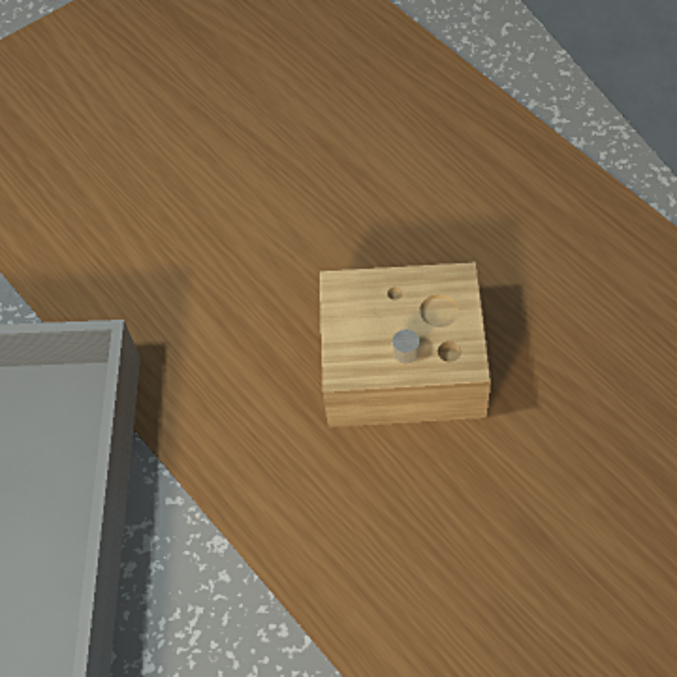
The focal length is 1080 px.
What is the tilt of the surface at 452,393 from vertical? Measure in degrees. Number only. 1
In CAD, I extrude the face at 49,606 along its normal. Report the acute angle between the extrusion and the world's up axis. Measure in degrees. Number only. 0
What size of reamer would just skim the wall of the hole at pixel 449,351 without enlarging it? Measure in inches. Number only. 0.5
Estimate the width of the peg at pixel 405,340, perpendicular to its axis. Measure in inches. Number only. 0.6
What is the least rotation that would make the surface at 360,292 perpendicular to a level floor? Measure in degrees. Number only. 90
